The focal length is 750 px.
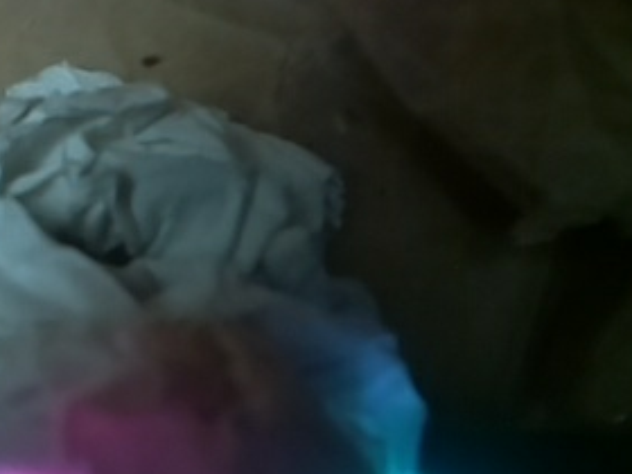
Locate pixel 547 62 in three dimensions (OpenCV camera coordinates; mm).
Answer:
(21, -16, 73)

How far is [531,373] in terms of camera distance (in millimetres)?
81

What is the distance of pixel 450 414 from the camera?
0.08m

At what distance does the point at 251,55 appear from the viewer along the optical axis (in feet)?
0.25

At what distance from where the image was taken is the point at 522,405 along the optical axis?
0.08m

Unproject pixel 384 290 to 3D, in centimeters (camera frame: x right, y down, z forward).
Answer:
(0.7, 0.5, 7.8)

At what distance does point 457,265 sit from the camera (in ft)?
0.26

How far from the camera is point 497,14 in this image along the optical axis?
0.07 meters

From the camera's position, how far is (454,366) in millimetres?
79

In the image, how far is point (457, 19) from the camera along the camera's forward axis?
7.3 cm

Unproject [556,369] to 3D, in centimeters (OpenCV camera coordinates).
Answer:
(2.4, 1.3, 8.0)

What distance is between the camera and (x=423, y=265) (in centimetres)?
7.9
